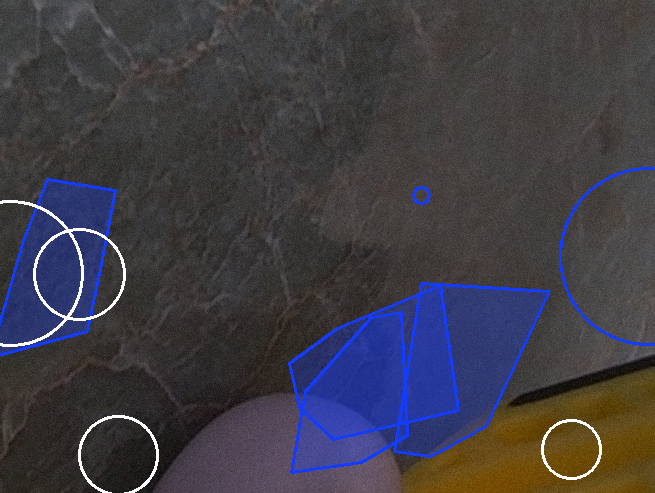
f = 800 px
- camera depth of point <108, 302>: 0.086 metres
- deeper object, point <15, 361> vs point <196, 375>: Point <196, 375>
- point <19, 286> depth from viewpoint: 0.076 metres
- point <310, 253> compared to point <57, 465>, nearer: Point <57, 465>
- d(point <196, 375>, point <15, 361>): 0.027 metres
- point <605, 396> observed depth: 0.137 metres
